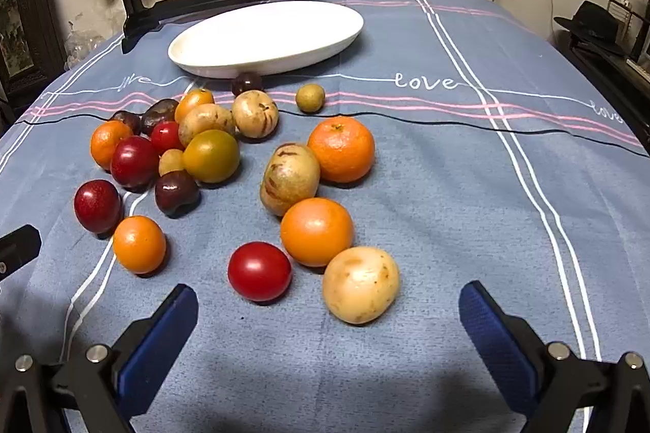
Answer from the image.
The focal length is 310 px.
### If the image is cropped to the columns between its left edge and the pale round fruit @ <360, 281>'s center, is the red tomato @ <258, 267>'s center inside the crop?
Yes

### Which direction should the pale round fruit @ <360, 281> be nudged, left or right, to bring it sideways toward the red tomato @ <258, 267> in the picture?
Left

